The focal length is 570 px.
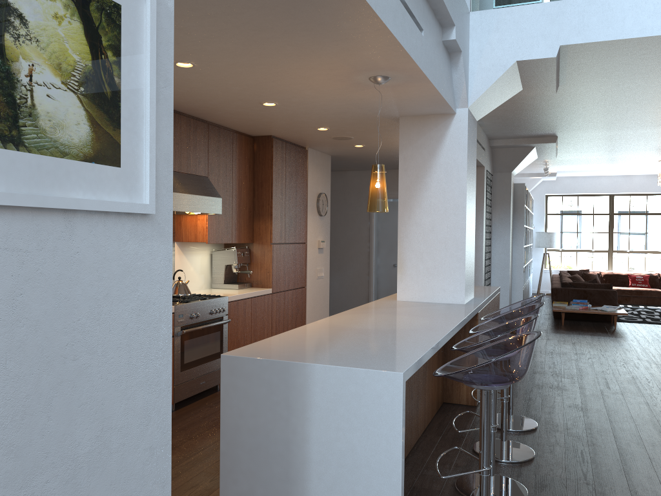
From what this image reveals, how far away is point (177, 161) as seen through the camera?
4949 mm

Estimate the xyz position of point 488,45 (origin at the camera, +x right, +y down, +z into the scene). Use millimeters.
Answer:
(1333, -1702, 4814)

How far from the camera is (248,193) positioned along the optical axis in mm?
6102

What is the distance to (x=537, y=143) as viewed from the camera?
8.91 metres

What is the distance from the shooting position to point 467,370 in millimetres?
2443

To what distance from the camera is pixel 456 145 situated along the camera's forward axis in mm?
4926

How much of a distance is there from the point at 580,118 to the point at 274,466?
6497 mm

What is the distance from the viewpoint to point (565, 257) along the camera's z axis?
14875 millimetres

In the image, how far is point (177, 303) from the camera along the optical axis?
495cm

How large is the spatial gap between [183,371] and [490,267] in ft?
21.2

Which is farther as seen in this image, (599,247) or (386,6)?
(599,247)

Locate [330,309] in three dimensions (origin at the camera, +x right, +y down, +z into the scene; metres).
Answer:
(0.01, 1.02, 9.59)

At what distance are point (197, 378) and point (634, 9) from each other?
181 inches

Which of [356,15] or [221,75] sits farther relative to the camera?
[221,75]

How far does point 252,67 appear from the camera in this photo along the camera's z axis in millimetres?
3641

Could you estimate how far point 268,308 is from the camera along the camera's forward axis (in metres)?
6.07

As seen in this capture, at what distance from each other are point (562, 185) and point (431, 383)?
11.6 meters

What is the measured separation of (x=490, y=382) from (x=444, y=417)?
2249 millimetres

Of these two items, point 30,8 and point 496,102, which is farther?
point 496,102

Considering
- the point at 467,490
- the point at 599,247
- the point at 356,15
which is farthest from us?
the point at 599,247

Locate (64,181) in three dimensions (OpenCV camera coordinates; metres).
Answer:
(-0.47, -0.12, 1.01)

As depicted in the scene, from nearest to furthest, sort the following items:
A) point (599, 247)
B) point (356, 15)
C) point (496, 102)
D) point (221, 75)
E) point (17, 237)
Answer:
1. point (17, 237)
2. point (356, 15)
3. point (221, 75)
4. point (496, 102)
5. point (599, 247)

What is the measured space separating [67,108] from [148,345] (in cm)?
52
